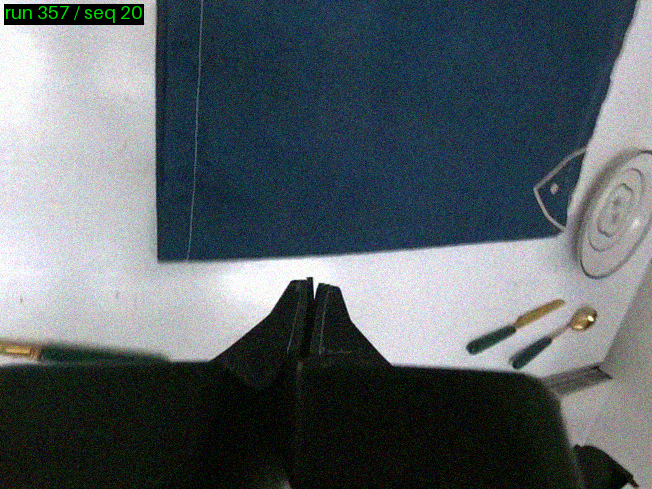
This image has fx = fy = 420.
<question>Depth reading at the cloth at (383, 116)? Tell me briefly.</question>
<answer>Around 32.0 centimeters.</answer>
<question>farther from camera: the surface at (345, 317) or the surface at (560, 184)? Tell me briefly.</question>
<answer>The surface at (560, 184) lies farther out.</answer>
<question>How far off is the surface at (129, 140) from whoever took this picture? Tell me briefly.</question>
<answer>About 24.2 centimeters from the camera.</answer>
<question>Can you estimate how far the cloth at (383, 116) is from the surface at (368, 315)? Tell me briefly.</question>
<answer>~18.2 centimeters</answer>
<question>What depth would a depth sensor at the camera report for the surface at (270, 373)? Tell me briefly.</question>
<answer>7.2 centimeters from the camera.</answer>
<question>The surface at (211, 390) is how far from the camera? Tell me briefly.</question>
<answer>The surface at (211, 390) sits about 4.2 centimeters away.</answer>
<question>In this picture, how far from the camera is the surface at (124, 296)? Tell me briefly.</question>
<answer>That's 27.4 centimeters.</answer>
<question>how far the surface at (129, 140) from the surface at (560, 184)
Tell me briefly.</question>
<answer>Best guess: 44.7 centimeters.</answer>
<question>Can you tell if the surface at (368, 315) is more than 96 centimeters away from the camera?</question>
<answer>Nope</answer>
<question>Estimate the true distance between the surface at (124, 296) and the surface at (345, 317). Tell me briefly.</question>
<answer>21.5 centimeters</answer>
